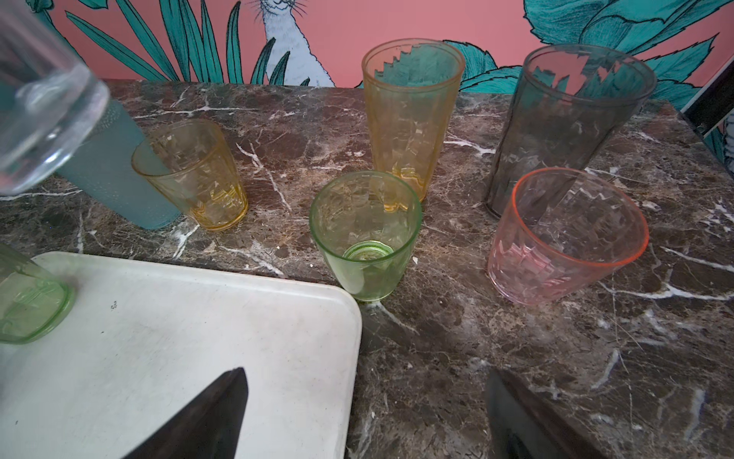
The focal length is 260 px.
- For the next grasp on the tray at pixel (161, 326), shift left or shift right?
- left
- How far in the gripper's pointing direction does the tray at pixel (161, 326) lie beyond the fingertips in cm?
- 12.4 centimetres
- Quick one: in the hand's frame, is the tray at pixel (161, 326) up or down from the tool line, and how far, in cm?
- down by 9.3 centimetres
